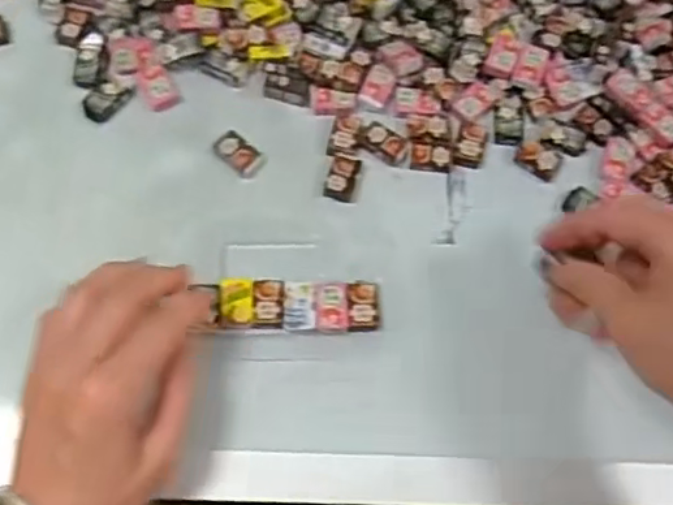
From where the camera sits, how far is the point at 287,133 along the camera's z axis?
457 millimetres

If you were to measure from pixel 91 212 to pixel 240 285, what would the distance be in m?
0.10

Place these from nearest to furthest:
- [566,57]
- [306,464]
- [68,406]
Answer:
[68,406]
[306,464]
[566,57]

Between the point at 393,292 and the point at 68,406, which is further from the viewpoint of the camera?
the point at 393,292

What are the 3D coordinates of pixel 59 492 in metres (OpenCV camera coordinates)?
(-0.115, 0.100, 0.318)

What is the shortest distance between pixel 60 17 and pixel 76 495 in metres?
0.29

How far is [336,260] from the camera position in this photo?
427 millimetres

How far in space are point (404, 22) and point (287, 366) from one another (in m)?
0.23

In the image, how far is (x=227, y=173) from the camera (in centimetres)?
44.7

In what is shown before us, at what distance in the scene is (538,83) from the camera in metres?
0.47

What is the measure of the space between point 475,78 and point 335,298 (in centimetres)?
16.3

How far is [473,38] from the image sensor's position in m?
0.48

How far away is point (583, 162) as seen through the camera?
463mm

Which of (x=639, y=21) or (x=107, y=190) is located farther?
(x=639, y=21)

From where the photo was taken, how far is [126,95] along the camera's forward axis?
45.2 cm

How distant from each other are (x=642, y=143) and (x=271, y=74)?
8.79 inches

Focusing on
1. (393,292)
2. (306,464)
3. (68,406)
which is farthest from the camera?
(393,292)

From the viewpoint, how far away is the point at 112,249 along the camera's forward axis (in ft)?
1.40

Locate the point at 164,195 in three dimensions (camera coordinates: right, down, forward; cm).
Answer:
(-9.9, -3.2, 44.1)

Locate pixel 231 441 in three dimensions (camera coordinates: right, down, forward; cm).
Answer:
(-5.3, 9.5, 38.5)

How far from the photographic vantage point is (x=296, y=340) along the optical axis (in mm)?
410

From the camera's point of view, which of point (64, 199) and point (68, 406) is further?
point (64, 199)

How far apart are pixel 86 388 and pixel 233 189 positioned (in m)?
0.16
